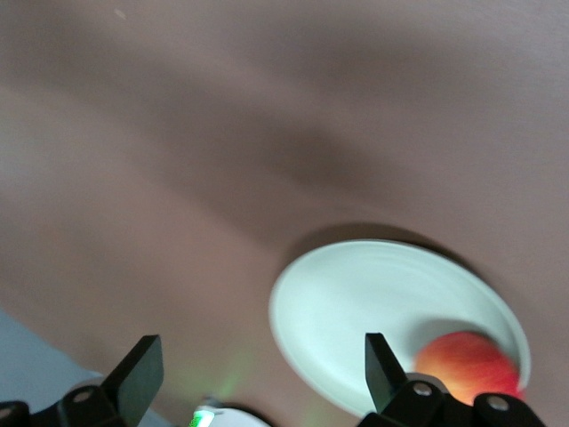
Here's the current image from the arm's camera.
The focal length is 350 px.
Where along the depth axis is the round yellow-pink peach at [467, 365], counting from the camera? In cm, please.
Depth: 25.3cm.
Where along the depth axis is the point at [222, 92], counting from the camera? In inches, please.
Approximately 11.9in.
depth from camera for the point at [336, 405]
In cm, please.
42.7cm, roughly.
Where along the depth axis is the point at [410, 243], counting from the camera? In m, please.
It's 0.288m away.
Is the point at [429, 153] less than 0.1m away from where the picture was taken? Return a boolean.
False
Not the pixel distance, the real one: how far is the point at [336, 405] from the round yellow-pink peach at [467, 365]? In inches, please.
approx 8.9in
